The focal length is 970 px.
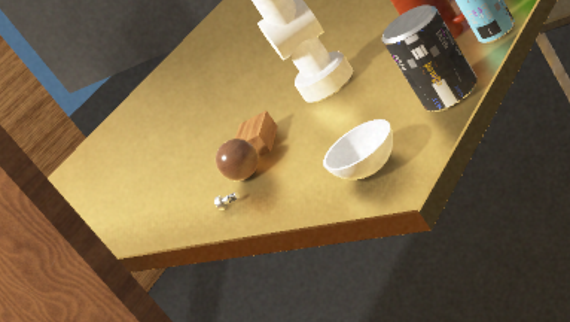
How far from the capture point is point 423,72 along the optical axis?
43.97 inches

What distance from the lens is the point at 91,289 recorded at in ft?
2.412

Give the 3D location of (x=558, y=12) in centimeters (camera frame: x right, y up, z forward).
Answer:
(65.9, 35.7, 227.5)

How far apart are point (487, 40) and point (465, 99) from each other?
12.1cm

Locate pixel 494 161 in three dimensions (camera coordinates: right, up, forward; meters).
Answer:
(0.622, -0.003, 2.839)

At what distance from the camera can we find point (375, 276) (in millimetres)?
2730

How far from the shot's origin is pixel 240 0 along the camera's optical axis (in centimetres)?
216.1

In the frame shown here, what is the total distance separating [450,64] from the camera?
111.5cm

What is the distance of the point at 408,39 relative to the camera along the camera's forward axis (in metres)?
1.097

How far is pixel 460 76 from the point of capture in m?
1.124

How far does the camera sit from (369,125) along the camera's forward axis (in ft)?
3.795

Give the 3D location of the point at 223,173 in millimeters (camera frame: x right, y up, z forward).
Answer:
(-79, -16, 1309)

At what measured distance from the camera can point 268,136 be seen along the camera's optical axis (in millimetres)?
1373
